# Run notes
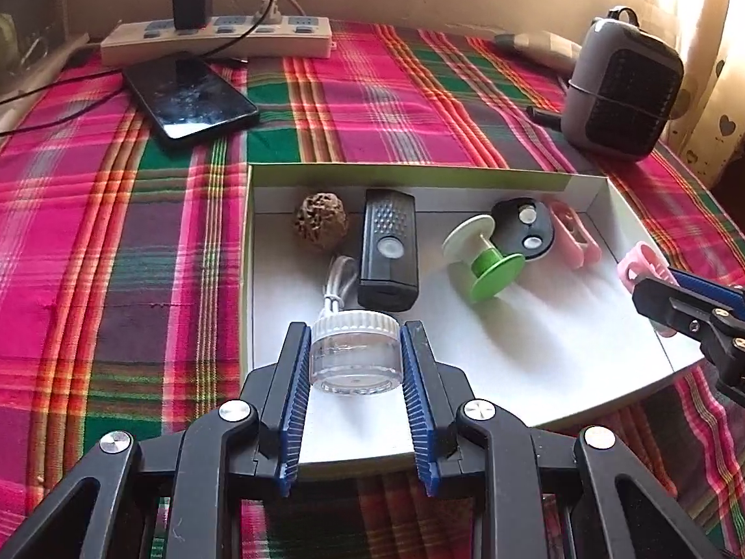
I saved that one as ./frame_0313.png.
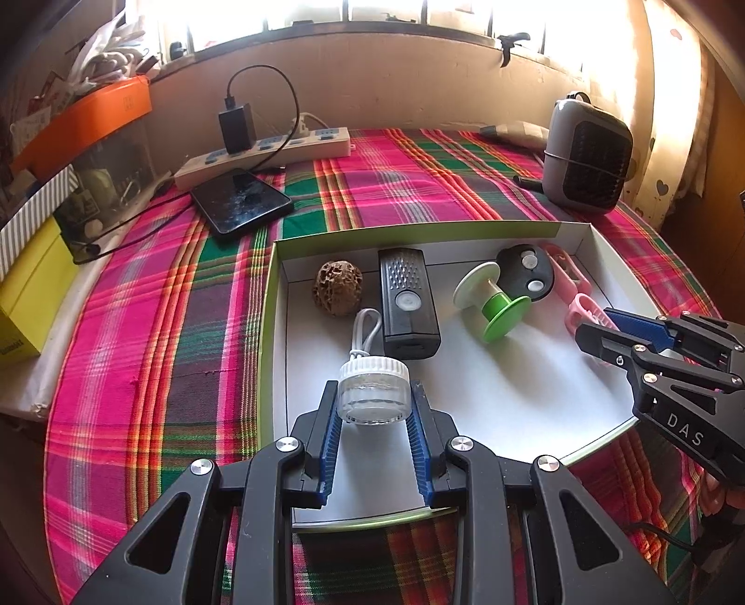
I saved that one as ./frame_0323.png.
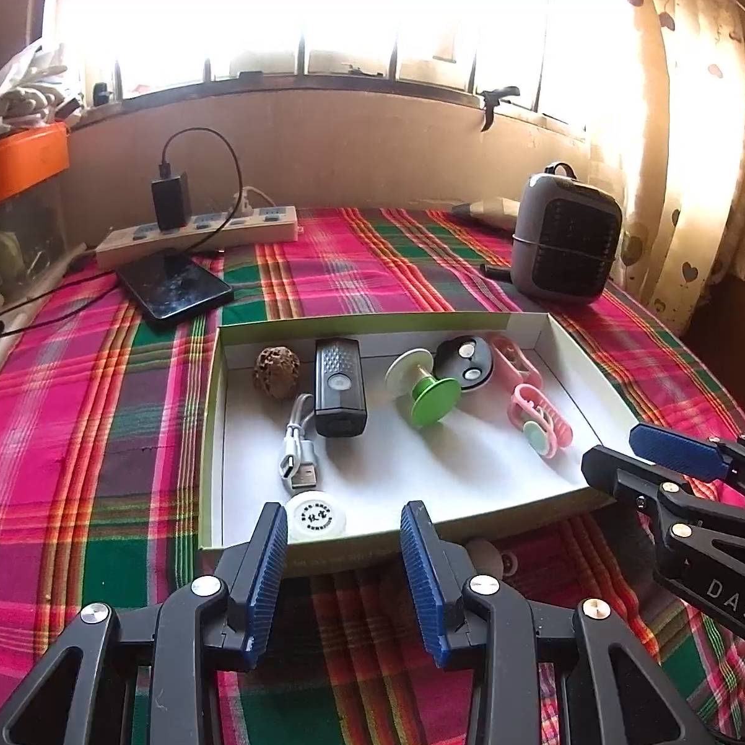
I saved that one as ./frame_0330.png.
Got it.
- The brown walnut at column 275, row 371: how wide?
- 0.026 metres
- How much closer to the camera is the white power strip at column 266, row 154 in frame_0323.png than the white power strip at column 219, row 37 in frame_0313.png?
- 0.047 metres
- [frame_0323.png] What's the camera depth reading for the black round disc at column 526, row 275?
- 0.163 metres
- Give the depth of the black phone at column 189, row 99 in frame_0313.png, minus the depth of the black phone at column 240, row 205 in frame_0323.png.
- 0.045 metres
